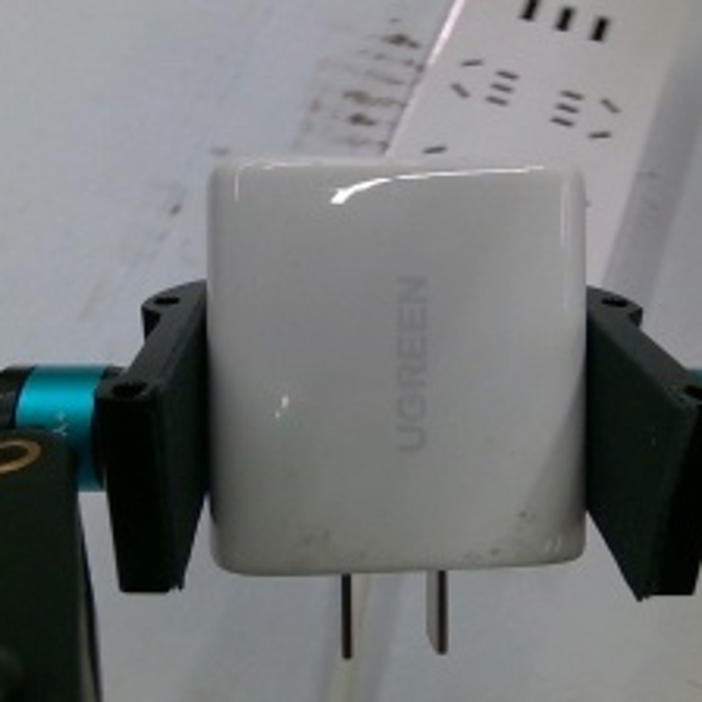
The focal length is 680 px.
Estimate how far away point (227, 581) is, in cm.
22.9
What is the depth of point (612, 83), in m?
0.256
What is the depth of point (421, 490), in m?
0.087
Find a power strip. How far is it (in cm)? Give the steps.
Pixel: (537, 92)
Edges: (429, 72), (643, 141)
Size in pixels = sqrt((643 - 429)^2 + (141 - 72)^2) = 225 px
Real size ≈ 8.3 cm
Depth = focal length * real size / size in pixels = 680 * 8.3 / 225 = 25.1 cm
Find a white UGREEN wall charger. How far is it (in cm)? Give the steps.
Pixel: (399, 267)
Edges: (396, 164), (396, 568)
Size in pixels = 568 - 164 = 404 px
Real size ≈ 5.2 cm
Depth = focal length * real size / size in pixels = 680 * 5.2 / 404 = 8.8 cm
